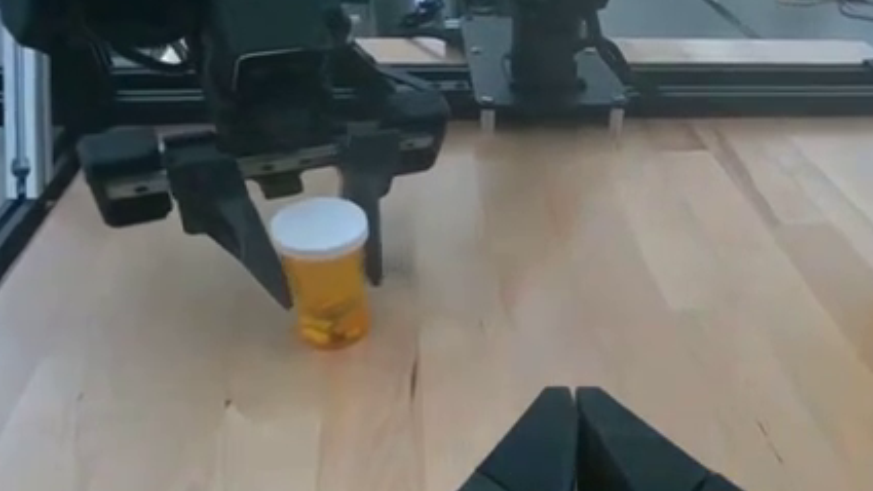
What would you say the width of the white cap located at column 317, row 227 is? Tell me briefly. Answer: About 4.4cm.
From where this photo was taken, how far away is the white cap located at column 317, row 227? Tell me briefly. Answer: I'd say 30.7cm.
